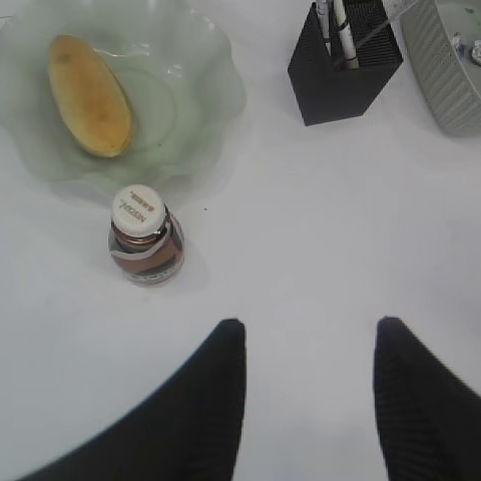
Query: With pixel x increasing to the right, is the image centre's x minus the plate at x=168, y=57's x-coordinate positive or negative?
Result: positive
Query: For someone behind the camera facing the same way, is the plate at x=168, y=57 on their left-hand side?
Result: yes
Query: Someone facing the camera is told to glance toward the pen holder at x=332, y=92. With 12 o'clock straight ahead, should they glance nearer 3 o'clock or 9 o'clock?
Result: 9 o'clock
